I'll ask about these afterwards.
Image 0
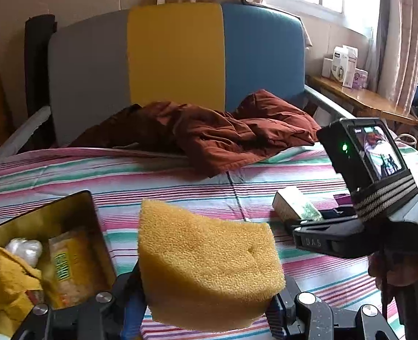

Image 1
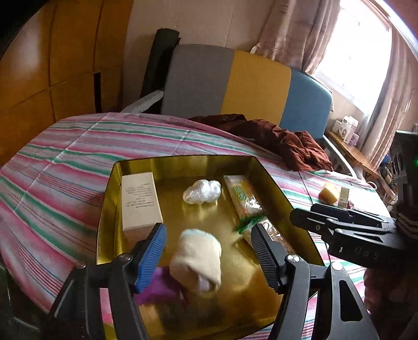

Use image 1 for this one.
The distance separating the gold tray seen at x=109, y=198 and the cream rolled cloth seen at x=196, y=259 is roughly 154 millimetres.
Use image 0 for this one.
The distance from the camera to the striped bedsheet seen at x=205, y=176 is 340 millimetres.
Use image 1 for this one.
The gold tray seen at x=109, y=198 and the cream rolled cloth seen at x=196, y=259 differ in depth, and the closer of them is the cream rolled cloth.
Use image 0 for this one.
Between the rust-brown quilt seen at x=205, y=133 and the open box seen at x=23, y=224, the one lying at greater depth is the rust-brown quilt.
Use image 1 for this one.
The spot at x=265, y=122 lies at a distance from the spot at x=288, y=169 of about 170 millimetres.
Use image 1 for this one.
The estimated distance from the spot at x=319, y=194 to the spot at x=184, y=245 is 398 millimetres.
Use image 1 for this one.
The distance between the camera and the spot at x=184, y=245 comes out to 167 millimetres.
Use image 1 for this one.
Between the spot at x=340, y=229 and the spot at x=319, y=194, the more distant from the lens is the spot at x=319, y=194.
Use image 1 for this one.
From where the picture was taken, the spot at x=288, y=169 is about 421 millimetres away.
